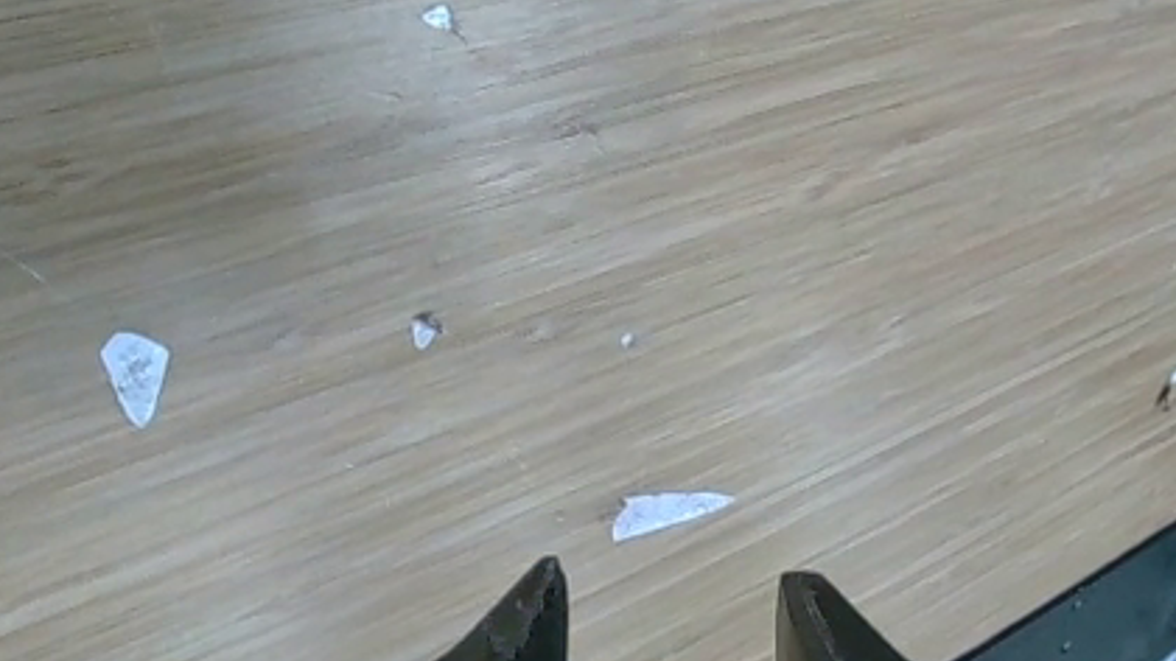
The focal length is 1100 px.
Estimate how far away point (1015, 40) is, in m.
0.245
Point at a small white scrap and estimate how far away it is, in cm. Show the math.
Position in the image: (135, 362)
Endpoints: (120, 408), (140, 338)
Span in pixels = √((140 - 120)² + (408 - 338)²) = 73 px
Real span ≈ 1.2 cm
Depth = focal length × real span / span in pixels = 1100 × 1.2 / 73 = 18.1 cm
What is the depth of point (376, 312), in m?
0.186
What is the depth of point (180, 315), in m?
0.166
